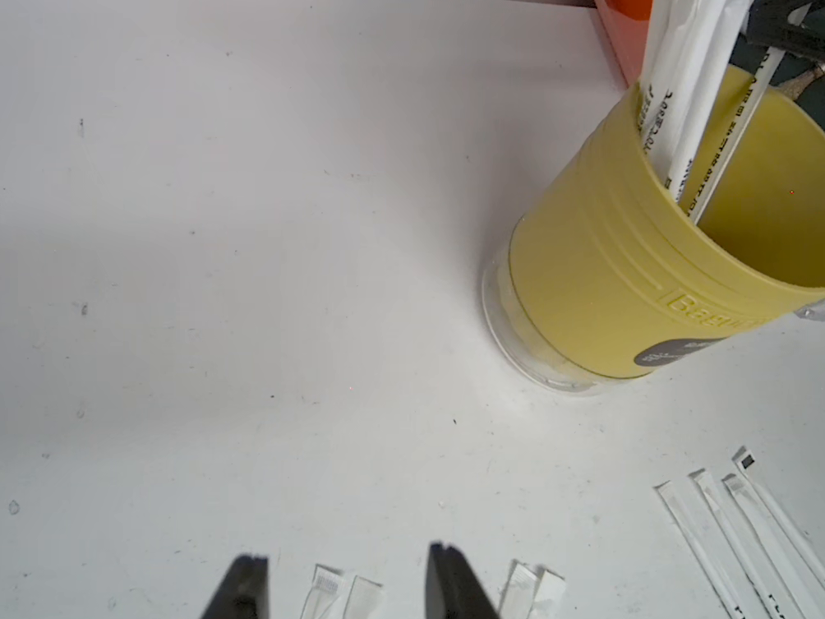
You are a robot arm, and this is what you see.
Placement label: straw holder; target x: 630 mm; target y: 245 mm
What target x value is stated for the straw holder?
630 mm
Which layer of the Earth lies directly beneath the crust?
The mantle lies directly beneath the Earth's crust.
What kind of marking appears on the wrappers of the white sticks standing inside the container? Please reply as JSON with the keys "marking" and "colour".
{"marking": "printed characters", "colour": "black"}
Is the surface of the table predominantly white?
Yes, the surface of the table is predominantly white.
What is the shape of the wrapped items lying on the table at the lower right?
They are long, thin and straight.
What is the forward (approach-axis) distance from the jaw tips to the yellow cup seen at 638,255? Reply in plain English.
Measured along the approach axis, the fingertips are short of the yellow cup seen at 638,255 by 14.5cm.
